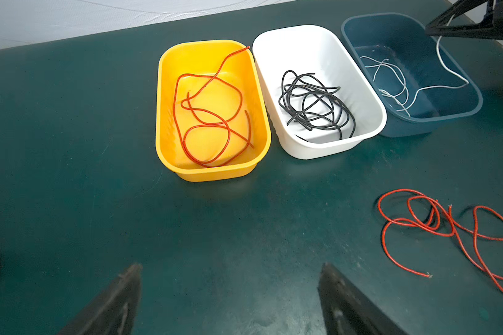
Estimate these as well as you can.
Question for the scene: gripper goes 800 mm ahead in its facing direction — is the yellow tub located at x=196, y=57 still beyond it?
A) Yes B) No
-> B) No
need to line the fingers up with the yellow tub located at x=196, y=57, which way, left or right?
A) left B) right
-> A) left
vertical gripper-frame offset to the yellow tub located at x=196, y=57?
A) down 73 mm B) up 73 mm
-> B) up 73 mm
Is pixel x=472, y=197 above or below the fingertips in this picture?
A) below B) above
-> B) above
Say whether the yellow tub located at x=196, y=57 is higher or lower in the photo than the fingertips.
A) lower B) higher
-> B) higher
